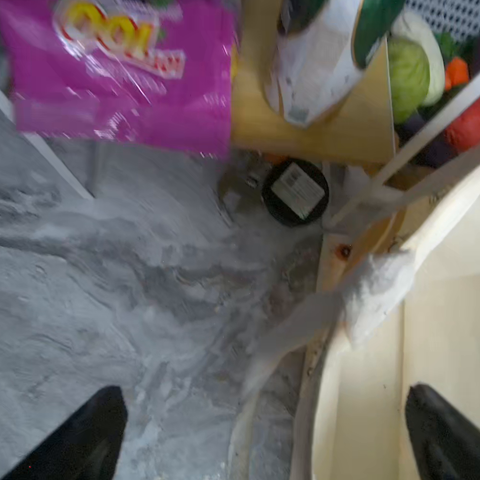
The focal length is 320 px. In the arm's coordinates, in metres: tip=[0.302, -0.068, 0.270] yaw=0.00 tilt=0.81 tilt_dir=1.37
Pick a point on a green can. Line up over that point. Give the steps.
Green can: pixel (344, 0)
Where the gripper would land: (211, 357)
Error right in the image ≈ 0.040 m
Error up in the image ≈ 0.163 m
Image right, in the arm's axes = (cos(yaw), sin(yaw)) = (cos(0.00), sin(0.00)) = (1.000, 0.000)
Image up, in the arm's axes = (-sin(yaw), cos(yaw)) = (0.000, 1.000)
Move = error right × image right + error up × image up = 0.040 × (1.000, 0.000) + 0.163 × (0.000, 1.000) = (0.040, 0.163) m
New position = tip + move = (0.302, -0.068) + (0.040, 0.163) = (0.342, 0.095) m
Distance to move = √(0.040² + 0.163²) = 0.168 m
Already lined up (within 0.02 m)? 0.168 ≥ 0.02, so no
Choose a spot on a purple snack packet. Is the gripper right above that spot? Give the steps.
Purple snack packet: pixel (118, 28)
Where the gripper would land: (211, 357)
Error right in the image ≈ -0.074 m
Error up in the image ≈ 0.176 m
Image right, in the arm's axes = (cos(yaw), sin(yaw)) = (cos(0.00), sin(0.00)) = (1.000, 0.000)
Image up, in the arm's axes = (-sin(yaw), cos(yaw)) = (0.000, 1.000)
Move = error right × image right + error up × image up = -0.074 × (1.000, 0.000) + 0.176 × (0.000, 1.000) = (-0.074, 0.176) m
New position = tip + move = (0.302, -0.068) + (-0.074, 0.176) = (0.228, 0.108) m
Distance to move = √((-0.074)² + 0.176²) = 0.191 m
Lined up (within 0.02 m)? 0.191 ≥ 0.02, so no
